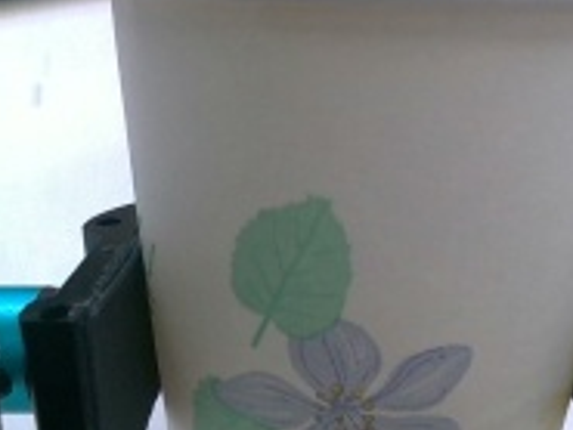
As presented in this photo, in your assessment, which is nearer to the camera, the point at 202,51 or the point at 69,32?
the point at 202,51

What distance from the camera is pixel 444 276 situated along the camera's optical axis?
61mm

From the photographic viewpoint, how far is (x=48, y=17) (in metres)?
0.37

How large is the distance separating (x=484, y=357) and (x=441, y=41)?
31 millimetres

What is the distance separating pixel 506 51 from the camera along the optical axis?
5.3 centimetres

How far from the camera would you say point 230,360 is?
0.235ft

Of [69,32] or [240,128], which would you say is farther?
[69,32]

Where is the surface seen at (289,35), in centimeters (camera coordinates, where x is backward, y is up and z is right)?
(-5.5, 1.4, 0.0)

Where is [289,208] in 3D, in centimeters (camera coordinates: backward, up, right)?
(-6.1, 0.1, 0.0)

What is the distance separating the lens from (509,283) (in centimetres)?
6.3

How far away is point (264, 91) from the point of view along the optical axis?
0.188 feet

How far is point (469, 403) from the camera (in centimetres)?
6.8

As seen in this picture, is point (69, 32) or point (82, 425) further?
point (69, 32)

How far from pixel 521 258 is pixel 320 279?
0.02 m

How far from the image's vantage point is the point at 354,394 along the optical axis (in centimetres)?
6.7

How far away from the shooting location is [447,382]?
0.07m

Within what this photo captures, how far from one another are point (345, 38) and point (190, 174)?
0.069 ft

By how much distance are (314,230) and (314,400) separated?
20 millimetres

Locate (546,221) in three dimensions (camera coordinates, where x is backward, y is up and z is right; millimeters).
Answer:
(-62, -1, 24)

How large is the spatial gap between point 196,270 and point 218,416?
0.02 metres

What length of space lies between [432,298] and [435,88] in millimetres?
20
